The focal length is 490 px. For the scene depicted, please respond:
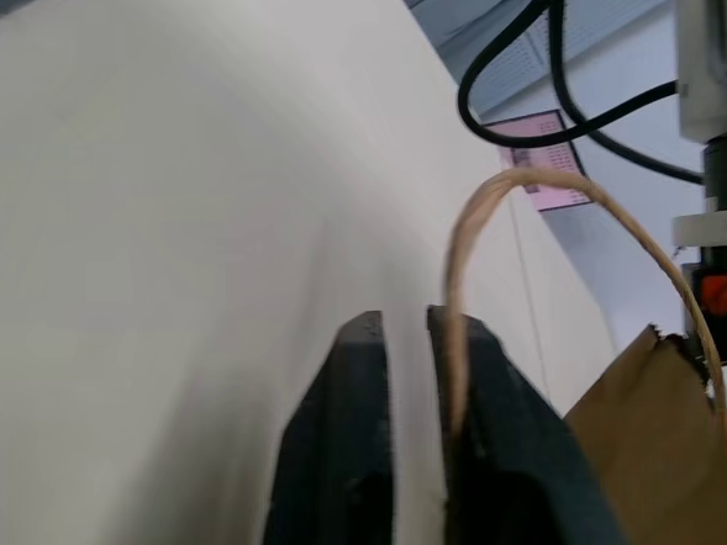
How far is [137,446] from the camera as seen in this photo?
0.385 ft

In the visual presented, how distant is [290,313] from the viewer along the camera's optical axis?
0.616ft

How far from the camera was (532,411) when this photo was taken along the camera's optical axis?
0.066 meters

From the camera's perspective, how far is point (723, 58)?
0.556 feet

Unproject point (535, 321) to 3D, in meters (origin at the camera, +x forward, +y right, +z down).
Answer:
(0.443, 0.157, 0.045)

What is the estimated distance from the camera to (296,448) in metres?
0.067

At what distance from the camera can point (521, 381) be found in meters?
0.071

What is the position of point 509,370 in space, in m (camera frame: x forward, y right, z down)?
(0.073, 0.022, 0.015)

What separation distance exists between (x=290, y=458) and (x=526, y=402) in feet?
0.110

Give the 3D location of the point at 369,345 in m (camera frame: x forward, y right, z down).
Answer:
(0.080, 0.001, 0.012)

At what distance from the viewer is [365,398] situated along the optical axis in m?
0.070

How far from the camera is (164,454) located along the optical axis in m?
0.122

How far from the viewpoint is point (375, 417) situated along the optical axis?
6.7 centimetres
